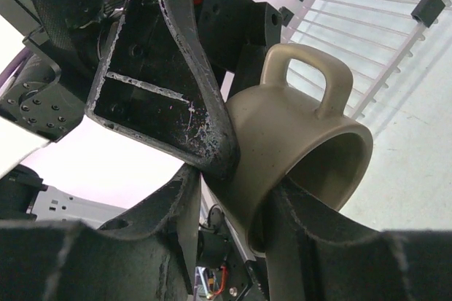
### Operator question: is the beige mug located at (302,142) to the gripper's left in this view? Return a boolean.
false

